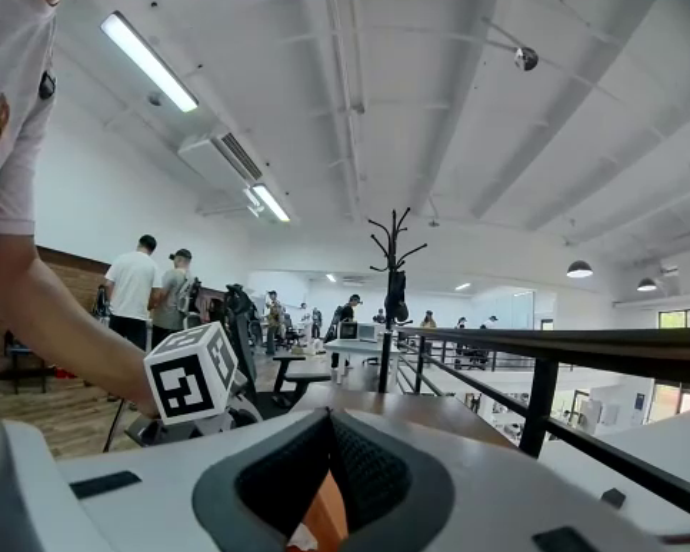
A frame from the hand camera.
(1) What depth does the camera see the spot at [495, 292] at in m? Leave out the unit.
Solution: 6.33
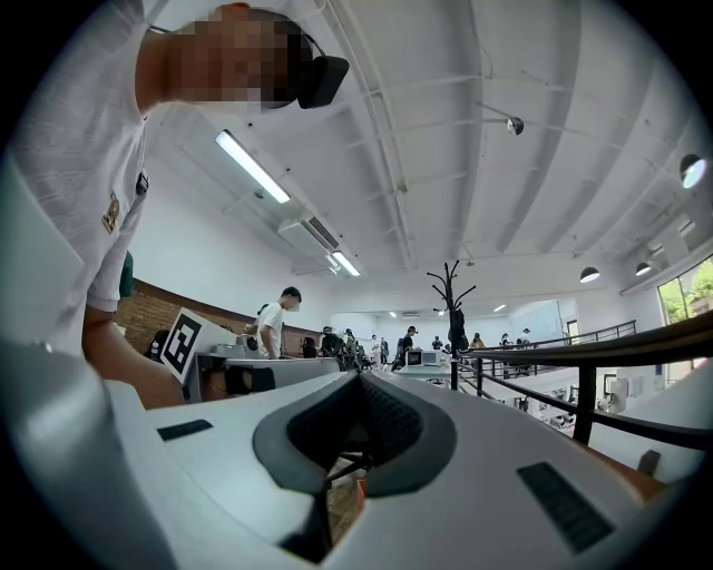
(2) What depth does the camera see the spot at [423, 179] at in m? Leave out the unit.
Solution: 2.80
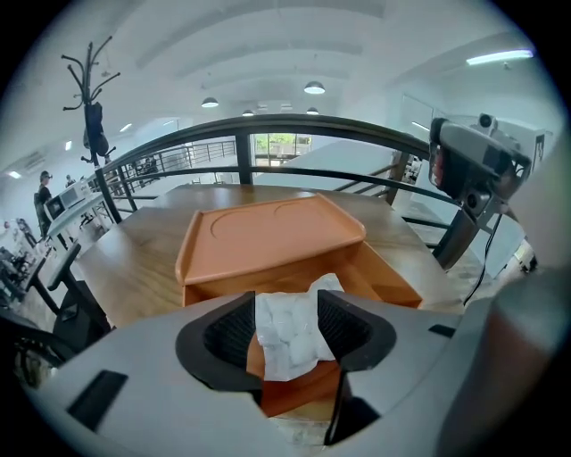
(3) What depth does the camera see the spot at [172, 250] at in m? Leave out the unit.
Solution: 0.26
